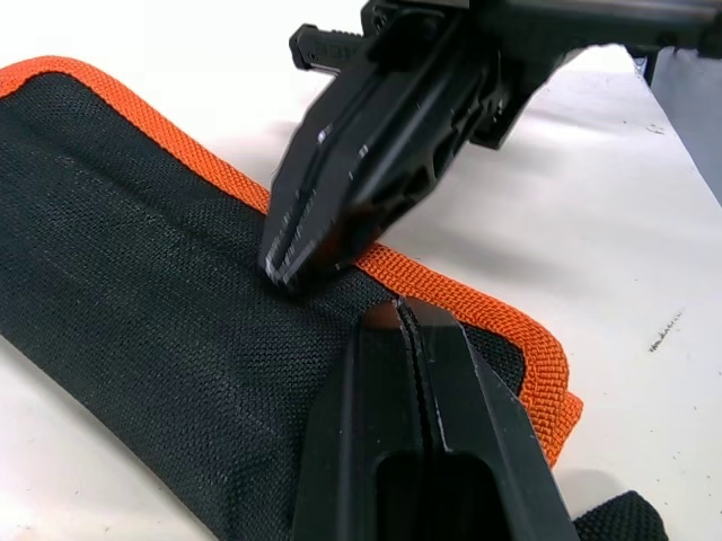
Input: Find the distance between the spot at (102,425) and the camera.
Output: 84 millimetres
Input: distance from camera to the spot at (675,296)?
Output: 121 millimetres
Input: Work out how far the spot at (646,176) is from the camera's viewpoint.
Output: 163 millimetres
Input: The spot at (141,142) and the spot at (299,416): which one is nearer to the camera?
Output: the spot at (299,416)
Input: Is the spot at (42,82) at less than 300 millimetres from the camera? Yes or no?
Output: yes
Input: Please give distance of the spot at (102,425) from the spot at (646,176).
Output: 187 millimetres
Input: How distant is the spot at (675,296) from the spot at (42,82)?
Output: 189 millimetres
